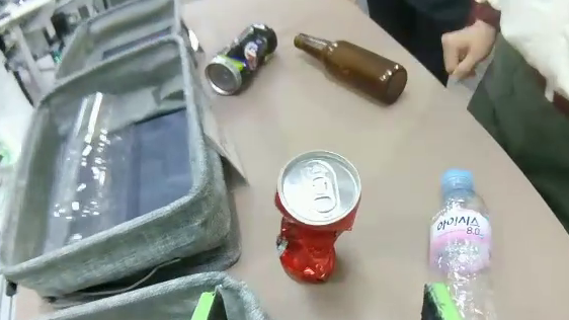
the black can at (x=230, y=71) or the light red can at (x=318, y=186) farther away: black can
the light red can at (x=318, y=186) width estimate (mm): 47
